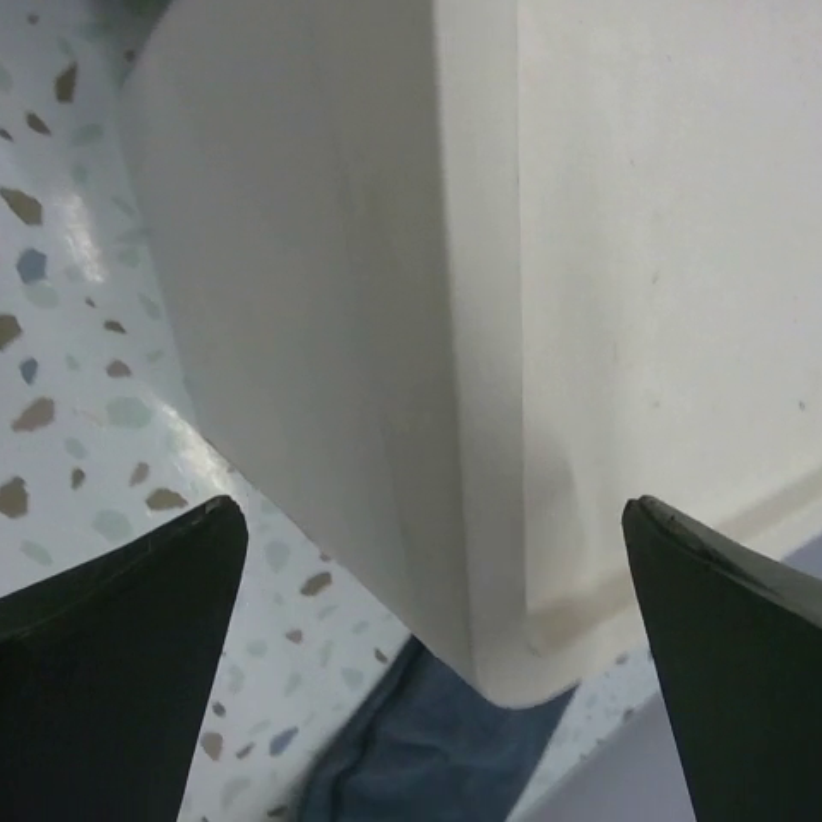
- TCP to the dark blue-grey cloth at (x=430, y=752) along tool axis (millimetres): 37
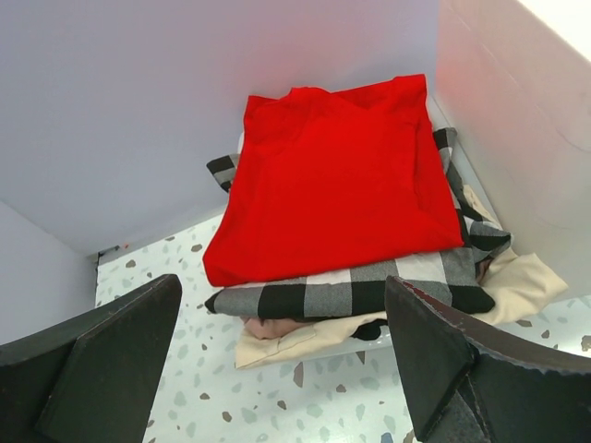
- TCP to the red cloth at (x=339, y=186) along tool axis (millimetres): 209
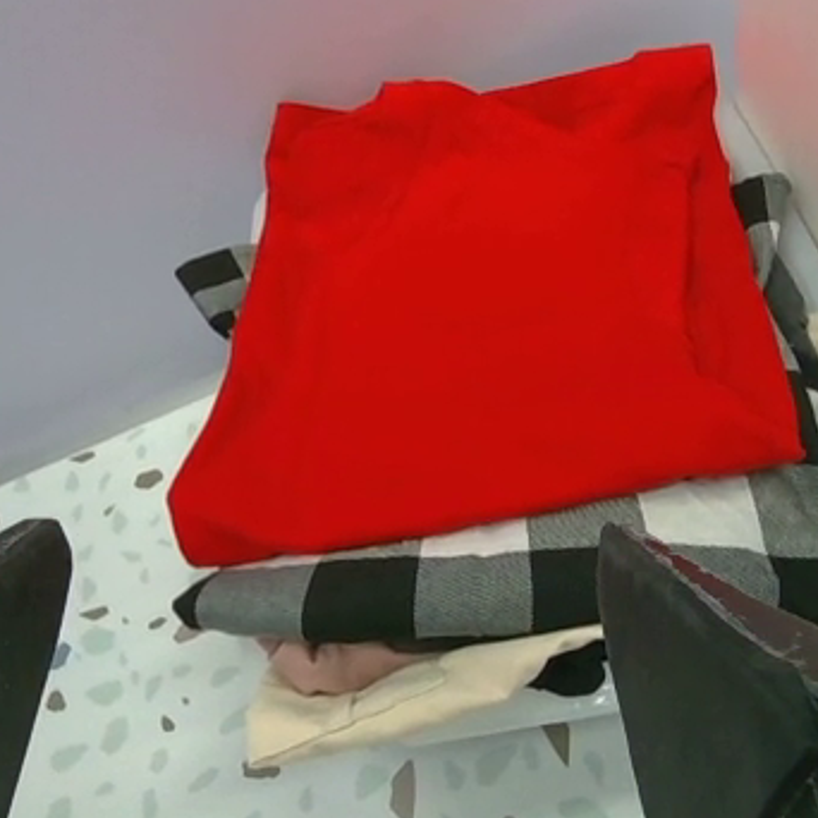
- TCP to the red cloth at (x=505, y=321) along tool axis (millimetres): 214
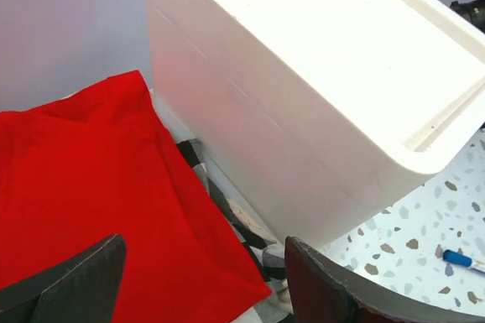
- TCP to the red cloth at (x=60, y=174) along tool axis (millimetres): 151
